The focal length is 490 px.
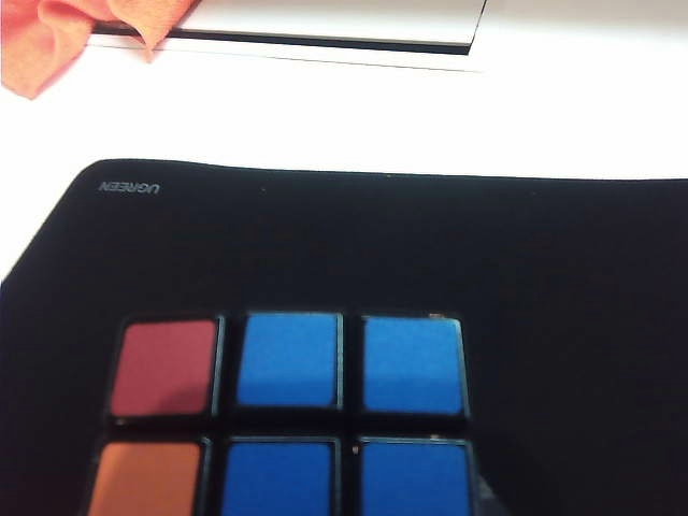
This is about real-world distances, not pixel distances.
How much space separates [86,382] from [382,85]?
0.734 feet

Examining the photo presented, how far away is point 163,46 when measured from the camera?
36.2cm

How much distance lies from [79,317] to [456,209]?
18.0 cm

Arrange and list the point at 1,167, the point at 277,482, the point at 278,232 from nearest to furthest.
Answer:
the point at 277,482 → the point at 278,232 → the point at 1,167

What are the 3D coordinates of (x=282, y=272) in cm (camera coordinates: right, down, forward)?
(-3.1, 0.7, 22.2)

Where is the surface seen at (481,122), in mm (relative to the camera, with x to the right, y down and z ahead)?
(71, -73, 266)

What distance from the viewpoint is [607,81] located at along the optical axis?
271mm

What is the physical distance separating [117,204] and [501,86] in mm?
223

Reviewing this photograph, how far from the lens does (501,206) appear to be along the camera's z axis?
22.6 centimetres

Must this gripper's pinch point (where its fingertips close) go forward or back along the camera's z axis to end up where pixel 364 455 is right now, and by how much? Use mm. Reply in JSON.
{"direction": "back", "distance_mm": 22}

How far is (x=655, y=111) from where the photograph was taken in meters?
0.252

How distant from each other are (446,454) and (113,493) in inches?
1.97

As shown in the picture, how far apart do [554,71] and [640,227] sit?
120mm

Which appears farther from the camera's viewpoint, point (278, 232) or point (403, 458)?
point (278, 232)

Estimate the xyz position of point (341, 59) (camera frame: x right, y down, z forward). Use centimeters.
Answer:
(-0.6, -12.9, 32.1)

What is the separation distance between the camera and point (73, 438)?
0.189 meters

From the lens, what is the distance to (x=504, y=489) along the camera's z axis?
0.157 meters

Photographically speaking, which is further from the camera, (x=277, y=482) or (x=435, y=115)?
(x=435, y=115)

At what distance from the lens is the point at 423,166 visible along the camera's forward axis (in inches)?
9.94

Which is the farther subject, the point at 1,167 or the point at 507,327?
the point at 1,167

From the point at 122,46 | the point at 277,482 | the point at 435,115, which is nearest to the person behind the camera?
the point at 277,482

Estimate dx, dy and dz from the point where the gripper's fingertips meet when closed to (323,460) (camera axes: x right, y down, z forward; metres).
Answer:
(0.005, -0.007, -0.023)

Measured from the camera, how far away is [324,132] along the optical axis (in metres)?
0.280

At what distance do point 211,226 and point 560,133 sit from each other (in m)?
0.184

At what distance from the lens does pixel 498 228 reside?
219 millimetres

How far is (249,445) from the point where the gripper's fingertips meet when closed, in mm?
24

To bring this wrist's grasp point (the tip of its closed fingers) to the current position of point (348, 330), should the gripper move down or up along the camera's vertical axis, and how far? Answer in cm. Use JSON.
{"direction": "up", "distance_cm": 2.4}
